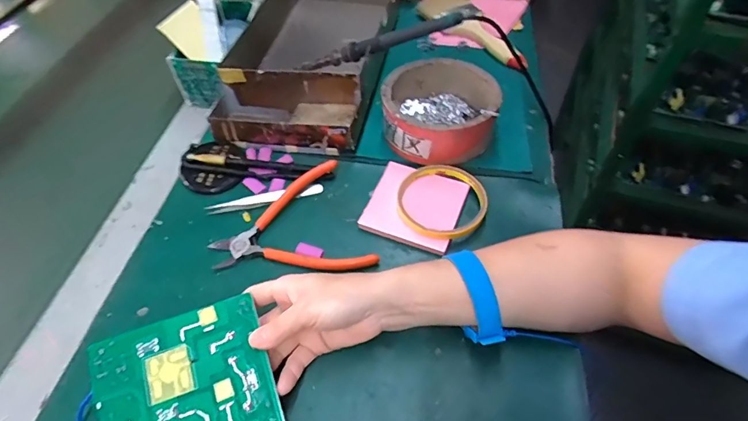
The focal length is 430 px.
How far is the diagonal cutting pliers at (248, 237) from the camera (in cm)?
40.3
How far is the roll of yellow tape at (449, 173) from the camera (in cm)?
41.5
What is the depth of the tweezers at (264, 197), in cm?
43.1
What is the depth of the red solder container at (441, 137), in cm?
47.4
